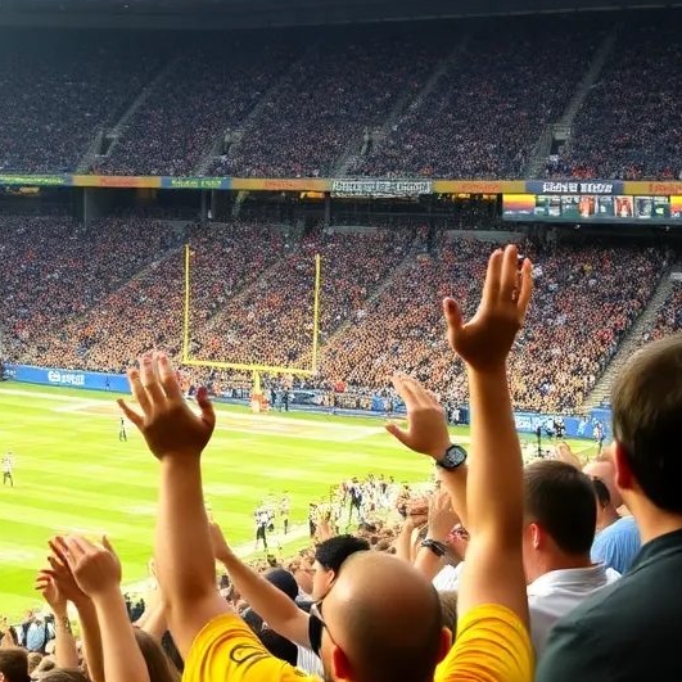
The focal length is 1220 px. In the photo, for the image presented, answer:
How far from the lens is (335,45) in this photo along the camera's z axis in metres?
66.5

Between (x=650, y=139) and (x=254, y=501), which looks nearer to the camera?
(x=254, y=501)

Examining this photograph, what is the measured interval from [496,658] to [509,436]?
2.18 feet

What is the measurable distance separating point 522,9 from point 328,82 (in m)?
11.2

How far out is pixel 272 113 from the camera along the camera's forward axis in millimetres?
64964

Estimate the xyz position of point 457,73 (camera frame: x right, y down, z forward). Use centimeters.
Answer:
(595, -1363, 6233)

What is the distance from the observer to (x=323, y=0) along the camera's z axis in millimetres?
62345

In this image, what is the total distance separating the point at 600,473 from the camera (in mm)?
8065

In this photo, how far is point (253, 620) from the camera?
9973mm

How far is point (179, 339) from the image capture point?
188 ft

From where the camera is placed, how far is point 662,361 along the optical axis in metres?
2.80

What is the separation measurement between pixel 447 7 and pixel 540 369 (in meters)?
22.5

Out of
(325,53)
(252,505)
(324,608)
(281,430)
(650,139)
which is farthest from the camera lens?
(325,53)

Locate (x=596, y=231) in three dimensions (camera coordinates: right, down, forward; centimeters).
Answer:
(1150, -492, 5530)

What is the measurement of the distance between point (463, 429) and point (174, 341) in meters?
18.8

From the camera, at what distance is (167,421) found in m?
3.43

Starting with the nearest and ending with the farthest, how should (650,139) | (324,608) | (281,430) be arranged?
(324,608) → (281,430) → (650,139)

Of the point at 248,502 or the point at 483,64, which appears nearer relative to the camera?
the point at 248,502

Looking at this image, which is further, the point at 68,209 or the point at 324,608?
the point at 68,209

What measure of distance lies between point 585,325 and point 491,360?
4784cm

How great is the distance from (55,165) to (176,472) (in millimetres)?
66031

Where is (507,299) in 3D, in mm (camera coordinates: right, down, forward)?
(494, -122, 3625)

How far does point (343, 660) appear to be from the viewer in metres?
2.91
